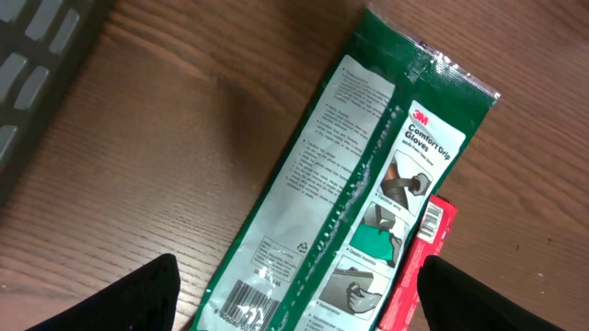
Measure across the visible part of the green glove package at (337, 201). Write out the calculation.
Actual size ≈ 12.5 cm
Edge pixels: (277, 168), (408, 241)
Size in the image = sqrt((408 - 277)^2 + (241 - 168)^2) = 150 px
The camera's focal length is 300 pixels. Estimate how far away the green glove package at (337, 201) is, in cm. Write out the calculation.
Depth = focal length * actual size / size in the image = 300 * 12.5 / 150 = 25.0 cm
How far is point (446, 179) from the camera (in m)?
0.270
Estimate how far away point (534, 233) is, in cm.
28.9
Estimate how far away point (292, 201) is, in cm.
22.7
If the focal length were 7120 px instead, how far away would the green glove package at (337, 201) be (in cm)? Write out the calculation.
Depth = focal length * actual size / size in the image = 7120 * 12.5 / 150 = 593.3 cm
